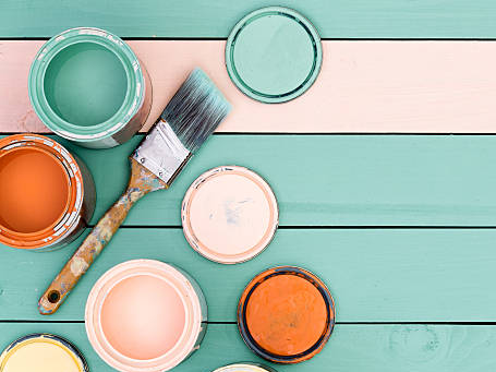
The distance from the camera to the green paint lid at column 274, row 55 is 76.2 cm.
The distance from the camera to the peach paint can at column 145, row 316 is 71.4 cm.
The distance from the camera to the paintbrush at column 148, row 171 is 74.5 cm.
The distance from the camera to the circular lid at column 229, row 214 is 75.6 cm.
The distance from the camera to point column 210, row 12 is 76.5 cm.
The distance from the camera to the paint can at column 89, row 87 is 72.8 cm.
